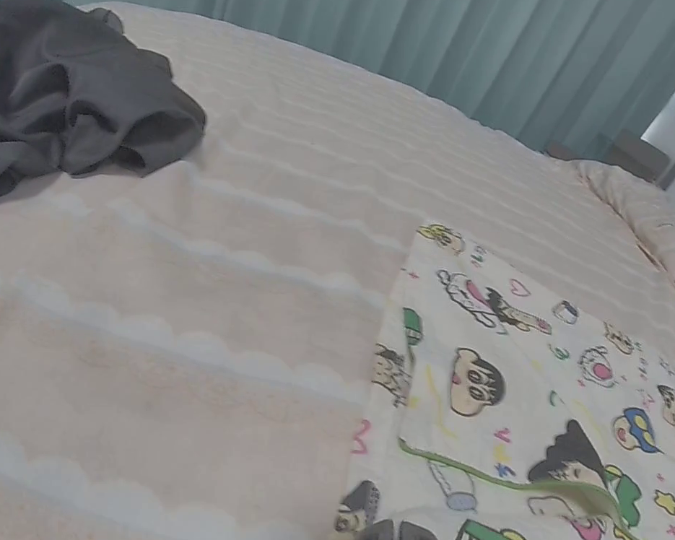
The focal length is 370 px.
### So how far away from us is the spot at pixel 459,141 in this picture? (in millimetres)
720 millimeters

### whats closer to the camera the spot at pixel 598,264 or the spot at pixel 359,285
the spot at pixel 359,285

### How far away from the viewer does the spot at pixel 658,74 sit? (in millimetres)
1138 millimeters

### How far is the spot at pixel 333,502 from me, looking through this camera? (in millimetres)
129 millimeters

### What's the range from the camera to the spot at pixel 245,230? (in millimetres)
254 millimeters

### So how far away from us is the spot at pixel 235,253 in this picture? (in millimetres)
233 millimeters

